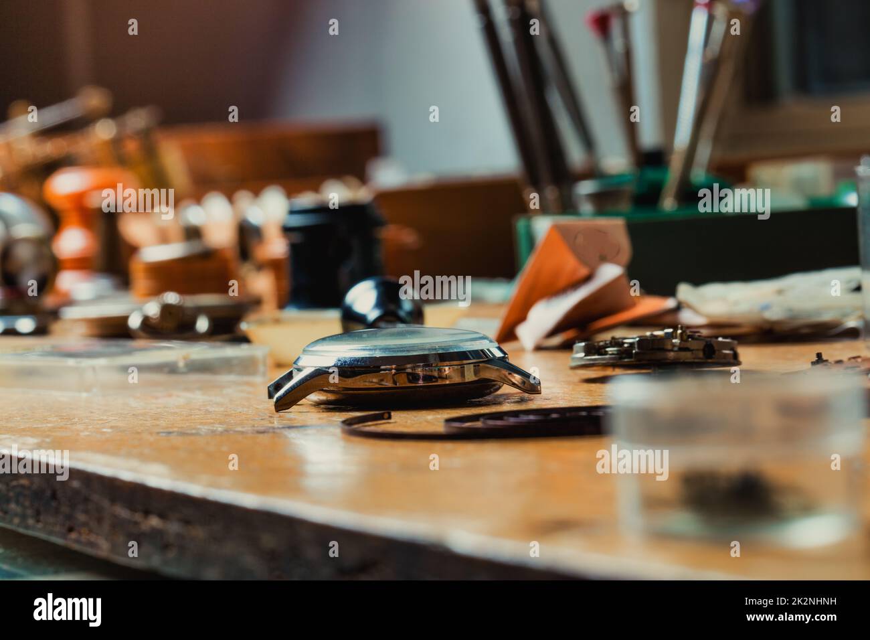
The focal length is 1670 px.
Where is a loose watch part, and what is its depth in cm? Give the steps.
Pixel: (399, 370)
Opposite edges: (273, 381), (539, 381)
Size in the image = 539 - 273 = 266 px
True size ~ 4.6 cm
Depth = focal length * true size / size in the image = 1670 * 4.6 / 266 = 28.9 cm
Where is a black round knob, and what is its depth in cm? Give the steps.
Pixel: (379, 306)
Opposite edges: (341, 306), (422, 306)
Size in the image = 422 - 341 = 81 px
True size ~ 1.8 cm
Depth = focal length * true size / size in the image = 1670 * 1.8 / 81 = 37.1 cm
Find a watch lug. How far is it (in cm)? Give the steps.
Pixel: (298, 387)
Opposite edges: (274, 399), (329, 371)
Size in the image = sqrt((329 - 274)**2 + (399 - 371)**2) = 62 px
True size ~ 1.1 cm
Depth = focal length * true size / size in the image = 1670 * 1.1 / 62 = 29.6 cm
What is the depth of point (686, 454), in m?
0.197
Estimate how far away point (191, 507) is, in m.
0.229
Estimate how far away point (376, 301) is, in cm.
35.9
